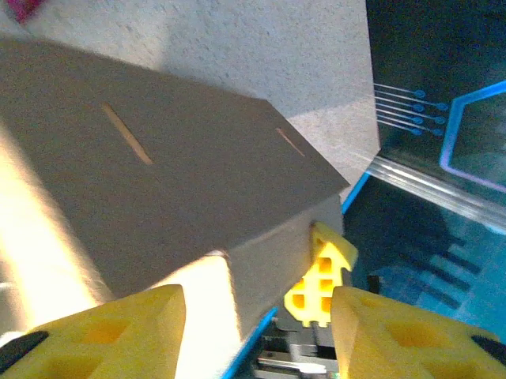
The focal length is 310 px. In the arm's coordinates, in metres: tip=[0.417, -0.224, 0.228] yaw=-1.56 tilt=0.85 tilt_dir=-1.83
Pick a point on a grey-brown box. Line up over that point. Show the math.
Grey-brown box: pixel (175, 174)
Spot straight below the gripper: (172, 231)
Gap right in the image ≈ 0.022 m
Gap up in the image ≈ 0.000 m
Image right, in the arm's axes = (cos(yaw), sin(yaw)) = (cos(-1.56), sin(-1.56)) = (0.011, -1.000)
Image up, in the arm's axes = (-sin(yaw), cos(yaw)) = (1.000, 0.011)
Move = gap right · image right + gap up · image up = 0.022 · (0.011, -1.000) + 0.000 · (1.000, 0.011) = (0.000, -0.022) m
New position = tip + move = (0.417, -0.224) + (0.000, -0.022) = (0.417, -0.246) m
Length of the move = √(0.000² + (-0.022)²) = 0.022 m
Already lined up (within 0.02 m)? 0.022 ≥ 0.02, so no
